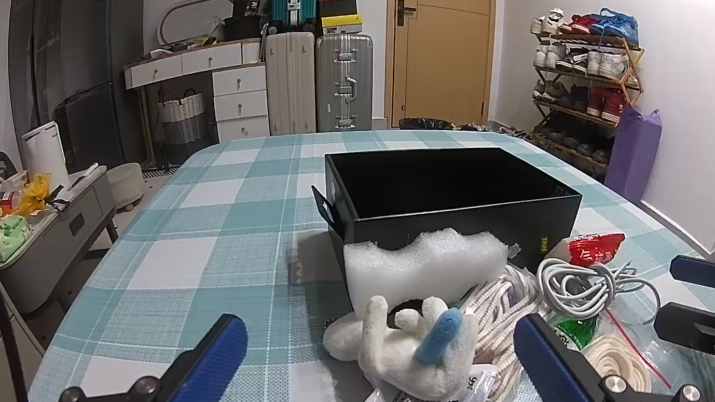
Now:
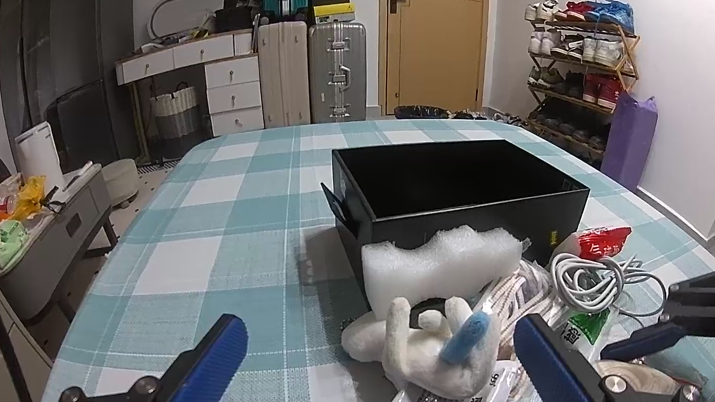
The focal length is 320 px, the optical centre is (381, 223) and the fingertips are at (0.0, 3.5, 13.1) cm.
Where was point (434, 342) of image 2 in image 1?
[410, 341]
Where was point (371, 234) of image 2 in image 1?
[353, 234]
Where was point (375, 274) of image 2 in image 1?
[355, 272]
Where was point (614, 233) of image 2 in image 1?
[606, 239]
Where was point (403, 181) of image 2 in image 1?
[395, 187]
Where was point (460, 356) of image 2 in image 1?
[433, 354]
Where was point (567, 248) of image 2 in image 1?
[556, 253]
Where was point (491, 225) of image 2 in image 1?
[477, 229]
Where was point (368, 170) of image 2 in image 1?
[357, 173]
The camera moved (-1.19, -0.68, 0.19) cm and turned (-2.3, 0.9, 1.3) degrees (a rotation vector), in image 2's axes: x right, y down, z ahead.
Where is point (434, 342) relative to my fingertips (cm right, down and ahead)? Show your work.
In image 1: (410, 341)
Lens distortion: small
Corrected for the turn = (410, 341) rotated by (2.3, -0.9, -1.3) degrees = (407, 326)
Parallax in x = 407 - 434 = -27 px
Pixels from centre = 407 - 381 = 26 px
Depth = (focal length · move right - pixels from centre · move ahead) / parallax = (320 · (-1.19) - 26 · 0.19) / (-27) = (-380.8 - 4.94) / (-27) = -385.74 / (-27) = 14.3 cm
Right of the camera ≈ 2.5 cm
Down from the camera ≈ 5.6 cm
From the fingertips = (right, down, depth) - fingertips = (2.5, 5.6, 14.3) - (0.0, 3.5, 13.1) = (2.5, 2.1, 1.2) cm
Between the fingers? no
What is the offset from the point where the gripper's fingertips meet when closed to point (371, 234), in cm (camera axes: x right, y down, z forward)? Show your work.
In image 1: (353, 234)
Lens distortion: small
Corrected for the turn = (353, 234) rotated by (2.3, -0.9, -1.3) degrees = (348, 222)
Parallax in x = 348 - 371 = -23 px
Pixels from centre = 348 - 381 = -33 px
Depth = (focal length · move right - pixels from centre · move ahead) / parallax = (320 · (-1.19) - (-33) · 0.19) / (-23) = (-380.8 - (-6.27)) / (-23) = -374.53 / (-23) = 16.3 cm
Right of the camera = (x - centre x) · depth / focal length = (371 - 381) · 16.3 / 320 = -0.5 cm
Down from the camera = (y - centre y) · depth / focal length = (234 - 223) · 16.3 / 320 = 0.6 cm
From the fingertips = (right, down, depth) - fingertips = (-0.5, 0.6, 16.3) - (0.0, 3.5, 13.1) = (-0.5, -2.9, 3.2) cm
Between the fingers? no
